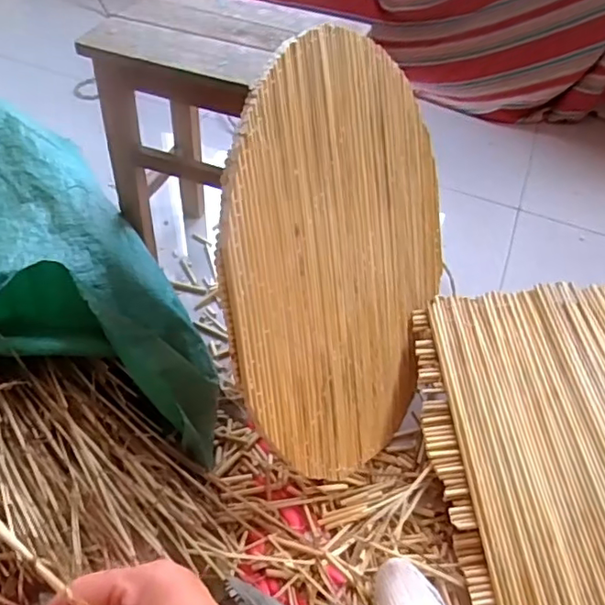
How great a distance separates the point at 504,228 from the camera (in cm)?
132.6

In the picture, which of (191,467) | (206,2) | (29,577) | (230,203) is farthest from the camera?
(206,2)

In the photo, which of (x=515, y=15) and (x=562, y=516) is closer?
(x=562, y=516)

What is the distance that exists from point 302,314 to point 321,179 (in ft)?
0.538

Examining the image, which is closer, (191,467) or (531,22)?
(191,467)

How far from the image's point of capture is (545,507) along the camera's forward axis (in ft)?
2.618

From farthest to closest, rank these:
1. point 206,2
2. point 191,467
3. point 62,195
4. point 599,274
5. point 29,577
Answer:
point 599,274 > point 62,195 > point 206,2 > point 191,467 > point 29,577

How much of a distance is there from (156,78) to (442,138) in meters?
0.895

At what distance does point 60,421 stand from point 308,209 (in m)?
0.431

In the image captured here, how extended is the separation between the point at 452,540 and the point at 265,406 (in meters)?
0.390

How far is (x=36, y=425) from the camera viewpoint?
0.748 meters

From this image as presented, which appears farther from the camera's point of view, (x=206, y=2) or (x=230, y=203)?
(x=206, y=2)

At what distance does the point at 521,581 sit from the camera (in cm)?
75.3

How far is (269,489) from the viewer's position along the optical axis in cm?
81.9

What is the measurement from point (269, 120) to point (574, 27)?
1.180 metres

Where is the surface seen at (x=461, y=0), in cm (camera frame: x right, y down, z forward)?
(42.3, -80.3, 152.9)

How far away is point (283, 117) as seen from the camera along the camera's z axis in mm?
607

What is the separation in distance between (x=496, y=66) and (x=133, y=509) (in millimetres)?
1424

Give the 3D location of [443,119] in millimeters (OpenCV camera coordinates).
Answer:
(360, -468, 1470)

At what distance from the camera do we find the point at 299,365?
0.658 meters

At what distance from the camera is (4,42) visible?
2.052 metres

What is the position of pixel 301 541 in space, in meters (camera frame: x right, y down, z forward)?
(-0.002, 0.319, 0.769)

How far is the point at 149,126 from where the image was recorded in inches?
42.59
